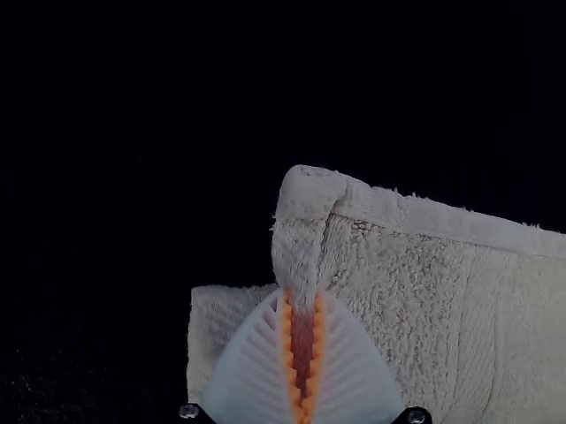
How far is the surface at 23,410 from the surface at 51,358?
About 3.0 cm.
distance from camera to the surface at 51,358?
It's about 16.5 cm away.
How long would a straight line from the surface at 187,335 to the surface at 20,397 be?
Estimated: 8.3 cm.
Range to the surface at 23,410?
Around 15.4 cm.
Tell me the distance from the camera to the surface at 187,335.
Approximately 18.0 cm.
What depth does the camera see the surface at 20,397 at?
Depth: 15.5 cm.
